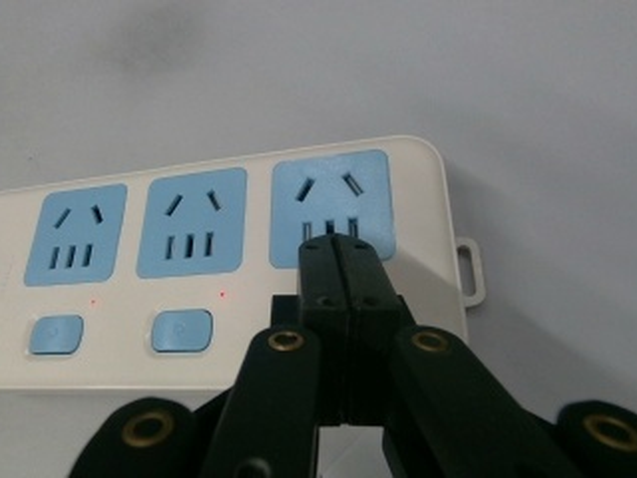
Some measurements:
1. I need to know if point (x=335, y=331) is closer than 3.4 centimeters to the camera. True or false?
false
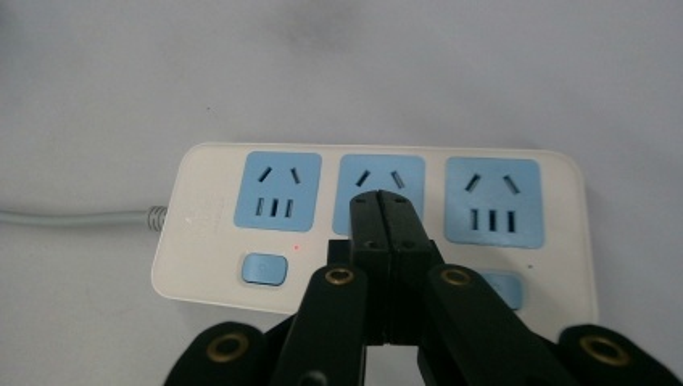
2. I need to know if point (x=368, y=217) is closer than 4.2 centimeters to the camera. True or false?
false
